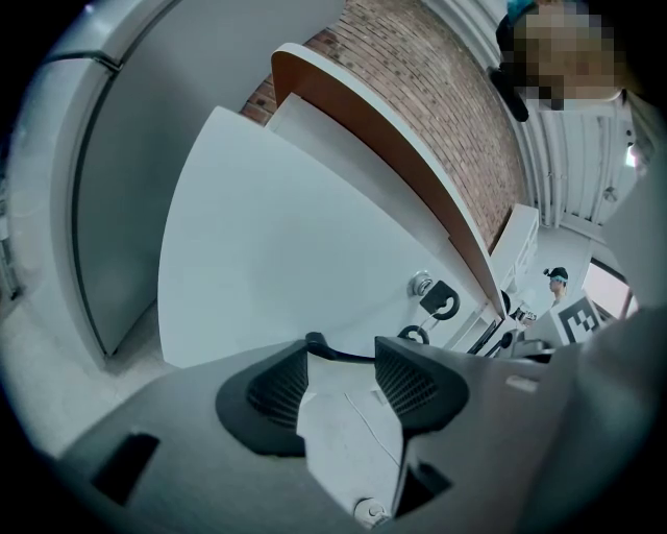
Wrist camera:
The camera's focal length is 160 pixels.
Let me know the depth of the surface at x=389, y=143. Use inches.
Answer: 5.2 inches.
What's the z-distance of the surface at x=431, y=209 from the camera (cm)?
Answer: I'd say 21.1 centimetres.
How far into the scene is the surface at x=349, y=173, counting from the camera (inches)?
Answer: Roughly 6.5 inches from the viewpoint.
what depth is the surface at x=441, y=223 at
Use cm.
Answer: Around 23.3 centimetres.
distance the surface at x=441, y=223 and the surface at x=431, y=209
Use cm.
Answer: roughly 4.0 centimetres
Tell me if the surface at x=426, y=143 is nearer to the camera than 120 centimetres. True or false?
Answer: True.
